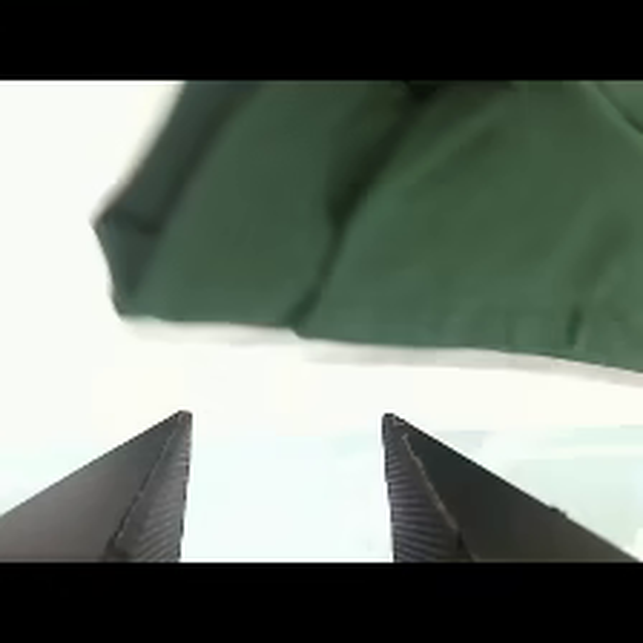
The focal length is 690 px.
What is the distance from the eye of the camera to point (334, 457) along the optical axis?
36.0cm

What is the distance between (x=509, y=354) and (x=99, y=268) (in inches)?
9.28

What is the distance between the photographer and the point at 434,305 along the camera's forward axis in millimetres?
341

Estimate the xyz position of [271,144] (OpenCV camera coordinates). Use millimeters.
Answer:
(-11, -74, 270)

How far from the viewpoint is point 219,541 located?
0.345 m

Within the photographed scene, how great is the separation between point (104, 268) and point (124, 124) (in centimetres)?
5.5

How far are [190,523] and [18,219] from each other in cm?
16.5

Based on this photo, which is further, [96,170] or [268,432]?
[268,432]

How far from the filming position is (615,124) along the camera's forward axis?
0.320 meters

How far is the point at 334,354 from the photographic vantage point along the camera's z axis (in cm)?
33.6

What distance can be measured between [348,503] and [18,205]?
0.229m

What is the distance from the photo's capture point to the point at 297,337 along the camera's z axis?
323 mm

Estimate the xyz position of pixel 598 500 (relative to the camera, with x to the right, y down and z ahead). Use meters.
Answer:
(0.210, 0.119, 0.485)

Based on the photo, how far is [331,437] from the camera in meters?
0.355

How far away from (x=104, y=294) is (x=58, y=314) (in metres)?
0.019

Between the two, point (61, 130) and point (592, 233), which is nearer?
point (61, 130)

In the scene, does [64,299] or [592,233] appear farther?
[592,233]

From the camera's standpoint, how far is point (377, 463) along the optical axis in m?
0.376

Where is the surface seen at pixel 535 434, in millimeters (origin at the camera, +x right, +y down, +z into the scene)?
(147, 64, 429)

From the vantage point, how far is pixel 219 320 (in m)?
0.294

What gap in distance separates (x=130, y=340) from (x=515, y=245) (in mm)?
191
